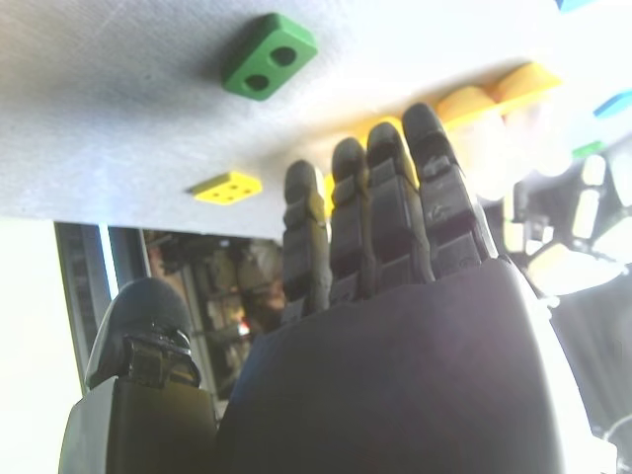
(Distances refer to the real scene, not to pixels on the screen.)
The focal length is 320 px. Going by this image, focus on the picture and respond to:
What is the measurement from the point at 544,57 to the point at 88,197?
1.053 ft

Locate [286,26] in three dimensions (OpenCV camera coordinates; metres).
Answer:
(-0.020, -0.087, 0.125)

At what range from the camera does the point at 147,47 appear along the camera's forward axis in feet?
0.403

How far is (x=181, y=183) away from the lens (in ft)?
0.791

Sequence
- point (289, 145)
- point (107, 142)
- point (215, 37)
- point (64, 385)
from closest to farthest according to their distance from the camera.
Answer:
1. point (215, 37)
2. point (107, 142)
3. point (289, 145)
4. point (64, 385)

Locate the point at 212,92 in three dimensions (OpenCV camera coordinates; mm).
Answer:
(-61, -78, 157)

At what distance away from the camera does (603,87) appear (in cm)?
27.9

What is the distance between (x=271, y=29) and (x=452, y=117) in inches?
5.35

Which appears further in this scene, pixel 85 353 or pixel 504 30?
pixel 85 353

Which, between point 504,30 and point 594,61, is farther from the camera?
point 594,61

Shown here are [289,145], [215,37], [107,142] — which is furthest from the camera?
[289,145]

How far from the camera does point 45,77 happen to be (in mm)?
122

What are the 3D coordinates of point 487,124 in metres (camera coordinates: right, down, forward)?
(0.096, -0.082, 0.209)

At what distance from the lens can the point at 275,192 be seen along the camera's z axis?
1.010ft

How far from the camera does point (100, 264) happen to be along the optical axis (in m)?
0.391

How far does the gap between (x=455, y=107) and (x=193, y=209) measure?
233 millimetres

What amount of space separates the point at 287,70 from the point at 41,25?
0.284ft

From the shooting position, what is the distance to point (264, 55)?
0.436ft

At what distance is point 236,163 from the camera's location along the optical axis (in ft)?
0.768

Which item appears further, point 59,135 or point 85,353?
point 85,353

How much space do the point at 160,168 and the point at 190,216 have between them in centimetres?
10.2

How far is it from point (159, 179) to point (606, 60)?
34.0 centimetres

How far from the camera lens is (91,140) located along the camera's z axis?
0.167 m
